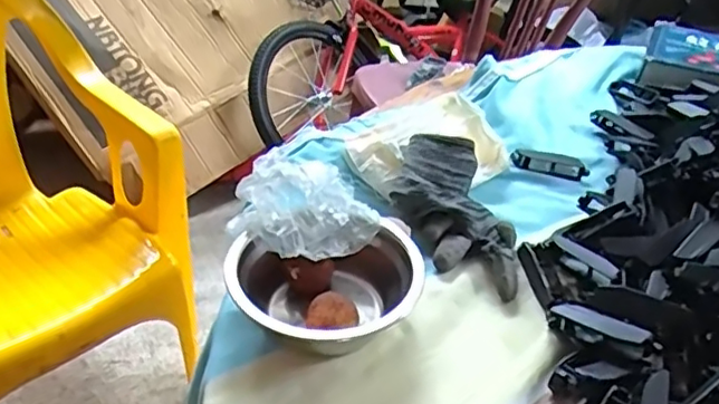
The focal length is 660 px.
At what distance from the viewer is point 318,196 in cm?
51.7

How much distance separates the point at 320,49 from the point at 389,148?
1657 mm

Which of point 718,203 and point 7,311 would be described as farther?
point 7,311

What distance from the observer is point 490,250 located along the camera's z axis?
536 millimetres

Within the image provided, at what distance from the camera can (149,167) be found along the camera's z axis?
1.182 m

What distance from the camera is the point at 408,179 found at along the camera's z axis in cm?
58.0

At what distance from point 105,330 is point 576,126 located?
776 mm

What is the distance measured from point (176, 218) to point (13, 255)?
28.9 centimetres

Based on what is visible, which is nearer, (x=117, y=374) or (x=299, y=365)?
(x=299, y=365)

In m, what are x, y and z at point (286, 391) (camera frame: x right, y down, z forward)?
(-0.048, 0.125, 0.437)

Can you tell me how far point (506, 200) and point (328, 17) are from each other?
1.782 m

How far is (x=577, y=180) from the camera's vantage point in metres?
0.669

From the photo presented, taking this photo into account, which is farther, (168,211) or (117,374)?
(117,374)

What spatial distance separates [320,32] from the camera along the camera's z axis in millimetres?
2174

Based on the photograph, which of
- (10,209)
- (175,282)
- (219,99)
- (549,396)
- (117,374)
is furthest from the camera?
(219,99)

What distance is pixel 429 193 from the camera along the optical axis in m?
0.569

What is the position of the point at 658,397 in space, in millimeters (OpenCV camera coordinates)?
(184, 120, 407)

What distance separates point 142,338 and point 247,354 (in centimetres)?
113.7

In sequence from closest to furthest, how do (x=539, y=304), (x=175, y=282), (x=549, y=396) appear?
(x=549, y=396) → (x=539, y=304) → (x=175, y=282)

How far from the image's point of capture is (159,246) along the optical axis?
1.211 m

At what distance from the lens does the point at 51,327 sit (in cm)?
100.9

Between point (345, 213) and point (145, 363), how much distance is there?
1.148 metres

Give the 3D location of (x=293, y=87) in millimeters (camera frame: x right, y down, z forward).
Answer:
(-226, -389, 2254)
